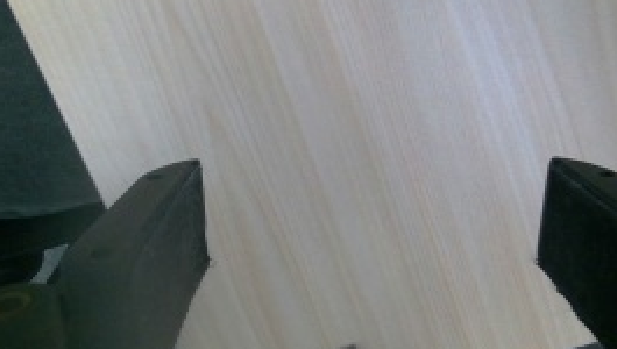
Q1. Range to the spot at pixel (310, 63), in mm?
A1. 236 mm

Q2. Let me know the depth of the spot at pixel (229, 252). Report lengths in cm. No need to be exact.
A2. 26 cm

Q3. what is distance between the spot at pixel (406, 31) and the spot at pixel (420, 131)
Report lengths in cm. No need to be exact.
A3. 5 cm

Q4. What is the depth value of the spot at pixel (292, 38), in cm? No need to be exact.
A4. 23 cm

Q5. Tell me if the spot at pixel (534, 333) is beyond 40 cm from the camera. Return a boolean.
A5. False

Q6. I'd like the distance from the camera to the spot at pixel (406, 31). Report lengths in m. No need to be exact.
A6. 0.23 m

